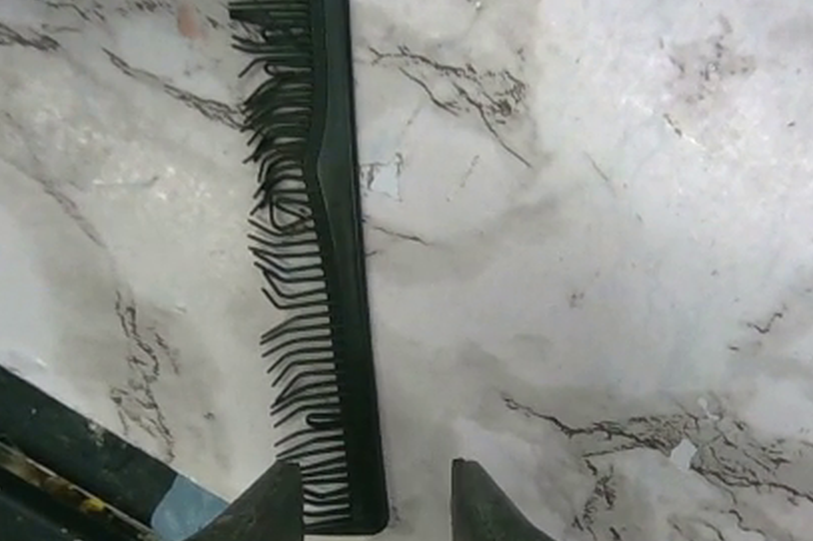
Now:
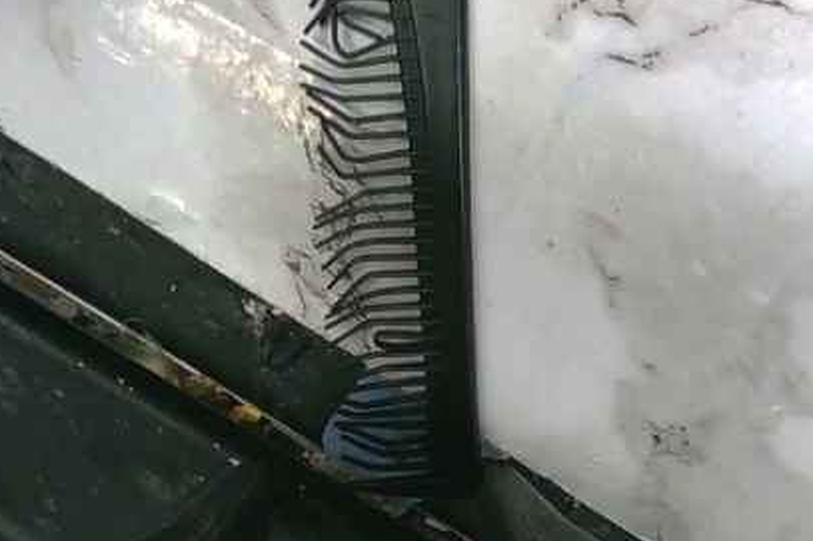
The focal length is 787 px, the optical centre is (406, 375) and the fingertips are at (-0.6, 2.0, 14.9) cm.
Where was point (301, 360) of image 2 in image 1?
[131, 465]
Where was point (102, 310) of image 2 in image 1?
out of view
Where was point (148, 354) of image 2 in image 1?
[14, 461]
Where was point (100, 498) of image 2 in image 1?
out of view
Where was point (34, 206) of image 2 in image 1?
out of view
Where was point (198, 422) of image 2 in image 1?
[50, 513]
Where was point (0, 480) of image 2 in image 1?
out of view
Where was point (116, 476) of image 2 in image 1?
out of view
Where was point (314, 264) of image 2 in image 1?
[133, 398]
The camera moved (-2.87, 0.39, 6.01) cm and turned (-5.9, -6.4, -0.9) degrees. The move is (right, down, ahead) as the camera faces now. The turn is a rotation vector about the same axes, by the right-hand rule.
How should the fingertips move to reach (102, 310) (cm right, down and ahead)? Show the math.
In image 1: out of view, so can't triangulate
Depth ≈ 15.1 cm
Right of the camera = (x - centre x) · depth / focal length = (102 - 406) · 15.1 / 787 = -5.8 cm
Down from the camera = (y - centre y) · depth / focal length = (310 - 375) · 15.1 / 787 = -1.2 cm
Offset = (right, down, depth) - fingertips = (-5.8, -1.2, 15.1) - (-0.6, 2.0, 14.9) = (-5.2, -3.2, 0.2) cm
Between the fingers? no
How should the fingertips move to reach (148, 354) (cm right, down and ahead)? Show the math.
In image 1: (14, 461)
Lens distortion: small, but the point shifts too little to triangulate reliably
Depth ≈ 15.3 cm
Right of the camera = (x - centre x) · depth / focal length = (148 - 406) · 15.3 / 787 = -5.0 cm
Down from the camera = (y - centre y) · depth / focal length = (354 - 375) · 15.3 / 787 = -0.4 cm
Offset = (right, down, depth) - fingertips = (-5.0, -0.4, 15.3) - (-0.6, 2.0, 14.9) = (-4.4, -2.4, 0.4) cm
Between the fingers? no
